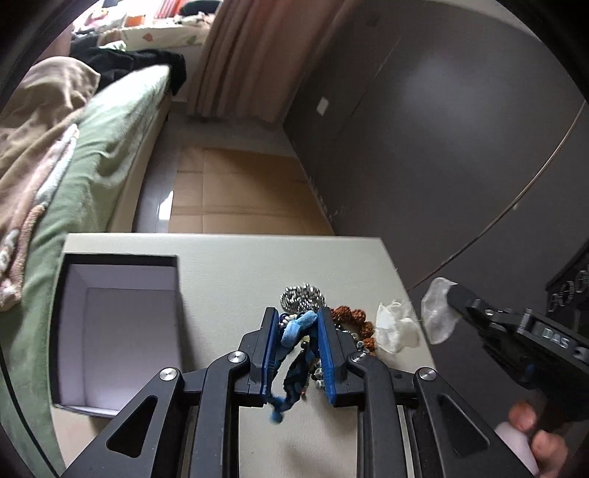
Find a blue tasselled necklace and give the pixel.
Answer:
(296, 352)

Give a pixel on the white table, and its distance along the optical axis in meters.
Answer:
[228, 272], 0.225 meters

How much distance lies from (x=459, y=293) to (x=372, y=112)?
890 millimetres

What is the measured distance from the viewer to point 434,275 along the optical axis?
0.587 metres

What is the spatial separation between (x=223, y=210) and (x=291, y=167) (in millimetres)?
552

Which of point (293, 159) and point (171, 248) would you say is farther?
point (293, 159)

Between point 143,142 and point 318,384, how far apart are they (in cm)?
79.6

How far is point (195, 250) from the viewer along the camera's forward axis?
0.731ft

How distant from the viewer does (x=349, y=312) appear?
23.4cm

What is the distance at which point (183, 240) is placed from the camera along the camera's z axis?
8.76 inches

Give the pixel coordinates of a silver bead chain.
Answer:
[303,295]

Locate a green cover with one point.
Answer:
(92, 158)

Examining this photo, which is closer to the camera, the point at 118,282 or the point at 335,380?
the point at 335,380

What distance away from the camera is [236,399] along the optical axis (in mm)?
66

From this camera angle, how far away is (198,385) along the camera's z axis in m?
0.067

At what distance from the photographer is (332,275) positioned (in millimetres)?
274

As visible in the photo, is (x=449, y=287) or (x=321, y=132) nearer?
(x=449, y=287)

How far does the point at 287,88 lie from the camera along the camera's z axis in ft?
3.827

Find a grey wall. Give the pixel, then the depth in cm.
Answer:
(441, 128), 51.0 cm

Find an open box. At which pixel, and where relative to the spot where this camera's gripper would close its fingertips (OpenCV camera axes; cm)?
(121, 323), offset (-15.3, 2.5, 1.8)

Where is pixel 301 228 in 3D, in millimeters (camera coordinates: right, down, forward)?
(24, -115, 964)

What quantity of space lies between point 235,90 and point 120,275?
1.440 meters

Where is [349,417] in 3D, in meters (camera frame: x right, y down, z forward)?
(0.054, 0.162, 0.180)
